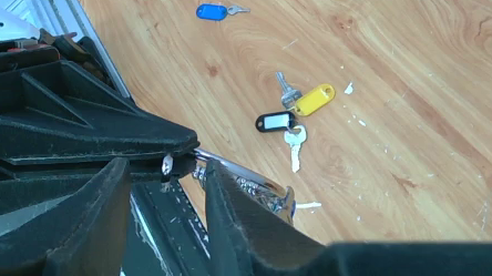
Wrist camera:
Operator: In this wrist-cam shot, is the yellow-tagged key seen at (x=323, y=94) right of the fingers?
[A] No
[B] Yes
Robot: B
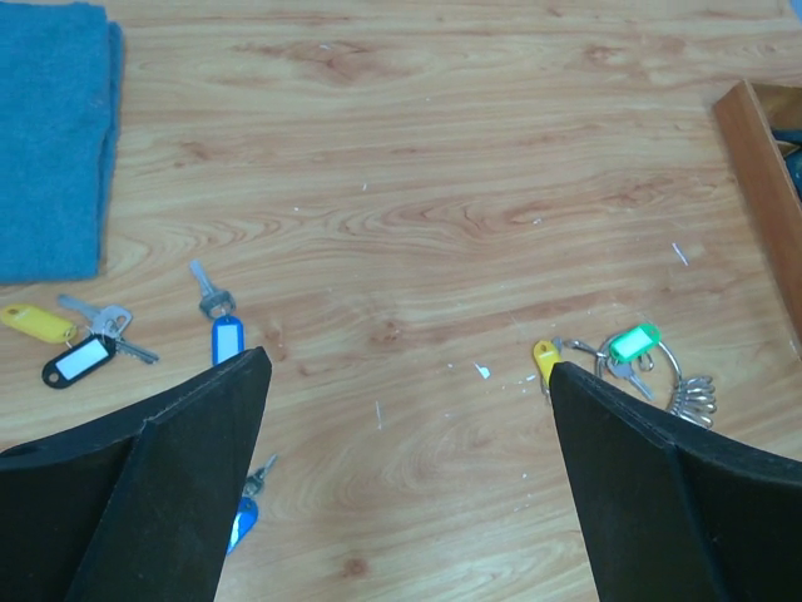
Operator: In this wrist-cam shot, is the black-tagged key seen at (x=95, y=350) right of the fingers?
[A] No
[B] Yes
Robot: A
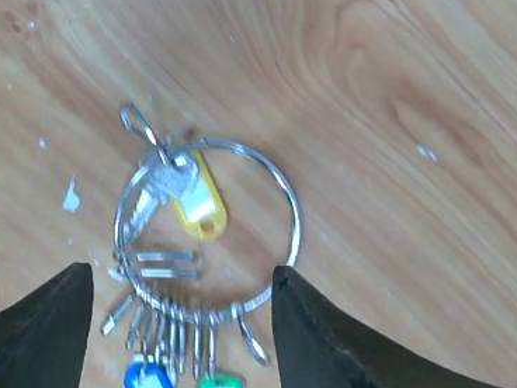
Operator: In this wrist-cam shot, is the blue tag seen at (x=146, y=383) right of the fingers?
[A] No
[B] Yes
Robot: A
